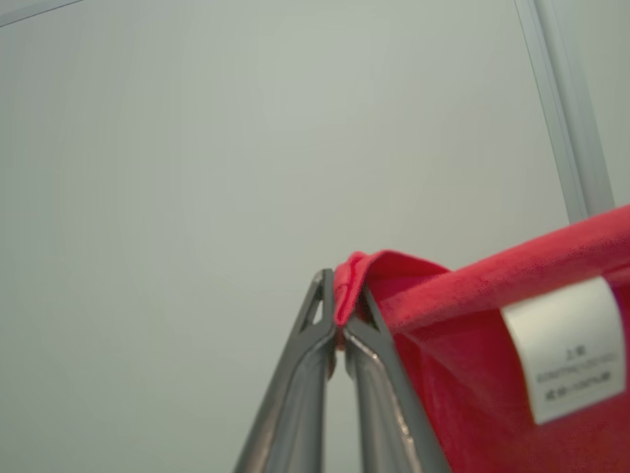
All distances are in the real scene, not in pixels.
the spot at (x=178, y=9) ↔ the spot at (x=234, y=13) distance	2.6 inches
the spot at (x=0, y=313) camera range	16.8 inches
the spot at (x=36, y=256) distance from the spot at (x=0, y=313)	3.3 inches
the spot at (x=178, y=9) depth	16.3 inches
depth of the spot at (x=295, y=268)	15.8 inches
